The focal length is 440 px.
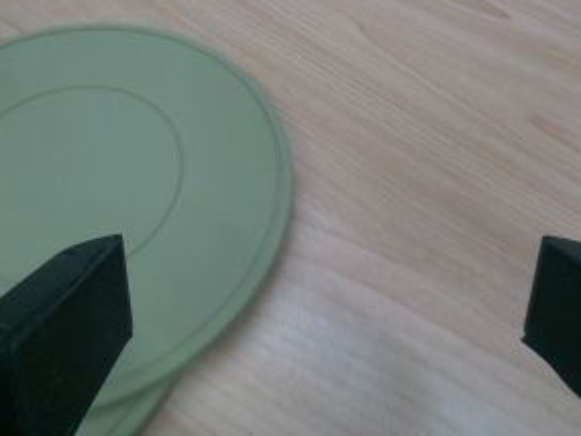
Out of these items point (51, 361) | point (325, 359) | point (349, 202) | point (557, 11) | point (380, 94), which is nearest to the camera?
point (51, 361)

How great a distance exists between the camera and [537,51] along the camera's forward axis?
20.9cm

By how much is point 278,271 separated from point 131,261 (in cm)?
5.0

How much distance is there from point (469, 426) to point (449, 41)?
16.8 cm

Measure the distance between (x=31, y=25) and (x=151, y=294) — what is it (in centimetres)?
16.0

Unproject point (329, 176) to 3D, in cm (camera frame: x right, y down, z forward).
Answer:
(1.5, -1.7, 17.7)

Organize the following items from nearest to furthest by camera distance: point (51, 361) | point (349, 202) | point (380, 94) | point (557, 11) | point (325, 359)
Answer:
point (51, 361)
point (325, 359)
point (349, 202)
point (380, 94)
point (557, 11)

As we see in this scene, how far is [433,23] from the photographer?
0.710ft

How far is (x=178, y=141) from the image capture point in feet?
0.545

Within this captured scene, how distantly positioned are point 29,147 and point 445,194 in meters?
0.159

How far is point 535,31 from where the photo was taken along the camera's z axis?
0.215 m

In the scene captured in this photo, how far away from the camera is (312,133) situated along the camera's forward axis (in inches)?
7.35

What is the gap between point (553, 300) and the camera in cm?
8.1

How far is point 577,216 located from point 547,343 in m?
0.111

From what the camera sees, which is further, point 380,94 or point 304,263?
point 380,94

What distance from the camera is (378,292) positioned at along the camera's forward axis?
157mm

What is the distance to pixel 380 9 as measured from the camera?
0.723 feet

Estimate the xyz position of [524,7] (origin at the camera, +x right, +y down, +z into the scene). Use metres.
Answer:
(0.118, -0.106, 0.223)

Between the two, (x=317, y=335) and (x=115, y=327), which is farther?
(x=317, y=335)

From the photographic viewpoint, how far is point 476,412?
14.0 centimetres

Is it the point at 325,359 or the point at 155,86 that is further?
the point at 155,86

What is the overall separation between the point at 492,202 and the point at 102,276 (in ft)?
0.487

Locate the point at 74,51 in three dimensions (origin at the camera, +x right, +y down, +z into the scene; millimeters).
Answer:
(-91, -70, 185)
